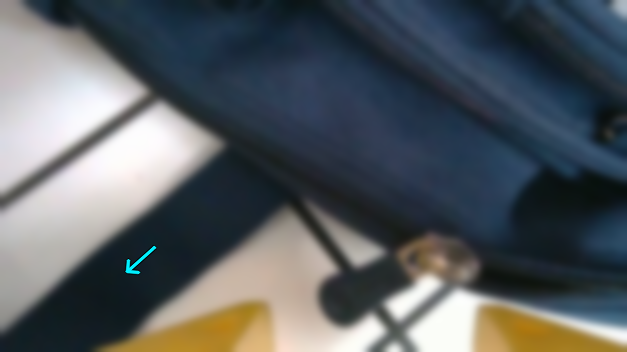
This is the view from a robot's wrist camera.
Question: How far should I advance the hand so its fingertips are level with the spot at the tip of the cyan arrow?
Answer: 2.7 centimeters

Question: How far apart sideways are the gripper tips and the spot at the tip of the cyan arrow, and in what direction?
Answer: left 6.7 centimeters

